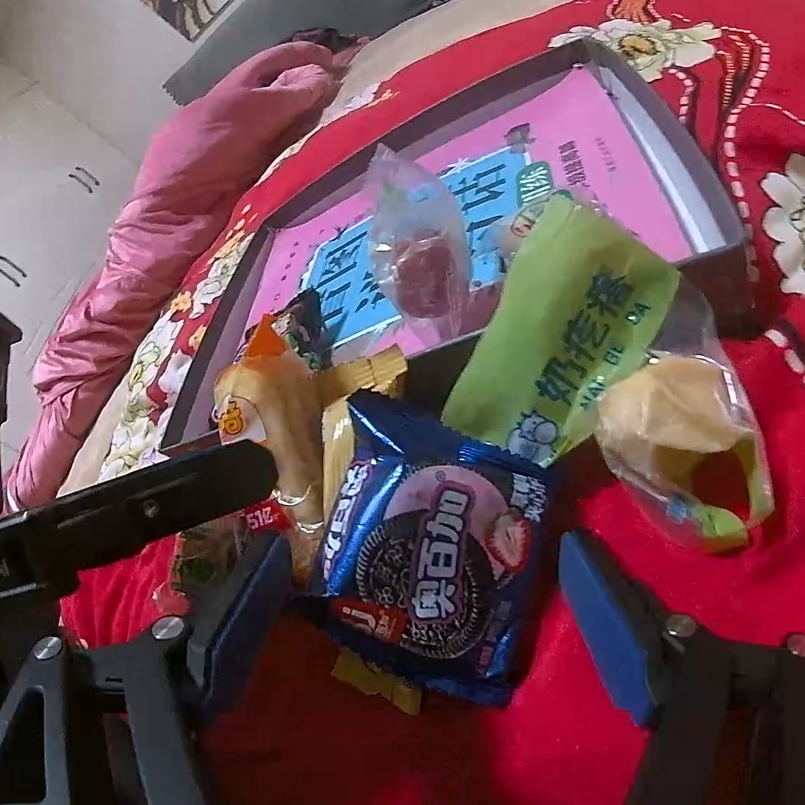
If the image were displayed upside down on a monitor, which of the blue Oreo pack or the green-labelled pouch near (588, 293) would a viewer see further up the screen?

the blue Oreo pack

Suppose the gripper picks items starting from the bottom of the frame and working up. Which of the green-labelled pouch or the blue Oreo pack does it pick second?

the green-labelled pouch

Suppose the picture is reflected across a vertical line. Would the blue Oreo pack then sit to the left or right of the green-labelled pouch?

right

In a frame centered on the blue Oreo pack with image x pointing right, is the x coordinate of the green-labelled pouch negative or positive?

positive

